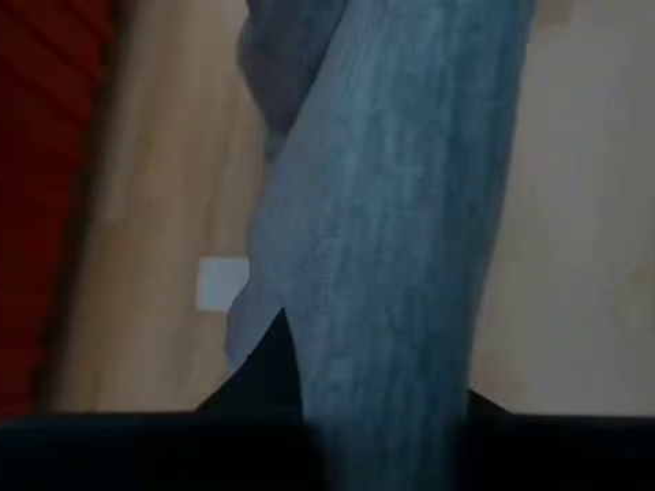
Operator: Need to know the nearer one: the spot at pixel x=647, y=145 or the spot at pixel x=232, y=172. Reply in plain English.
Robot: The spot at pixel x=647, y=145 and the spot at pixel x=232, y=172 differ in depth, and the closer of them is the spot at pixel x=647, y=145.
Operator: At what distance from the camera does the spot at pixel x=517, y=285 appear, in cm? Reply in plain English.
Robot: Relative to the camera, the spot at pixel x=517, y=285 sits at a depth of 25.0 cm.
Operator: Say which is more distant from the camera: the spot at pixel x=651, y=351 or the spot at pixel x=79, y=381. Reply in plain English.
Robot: Of the pair the spot at pixel x=651, y=351 and the spot at pixel x=79, y=381, the one farther out is the spot at pixel x=79, y=381.
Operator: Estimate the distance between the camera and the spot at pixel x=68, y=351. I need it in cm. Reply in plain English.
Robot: Seen from the camera, the spot at pixel x=68, y=351 lies at a depth of 29.9 cm.
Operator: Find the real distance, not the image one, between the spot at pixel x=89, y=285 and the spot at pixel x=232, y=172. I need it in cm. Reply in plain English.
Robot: distance from the spot at pixel x=89, y=285 to the spot at pixel x=232, y=172 is roughly 13.4 cm
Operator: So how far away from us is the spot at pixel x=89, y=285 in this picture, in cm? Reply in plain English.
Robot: Seen from the camera, the spot at pixel x=89, y=285 lies at a depth of 30.8 cm.
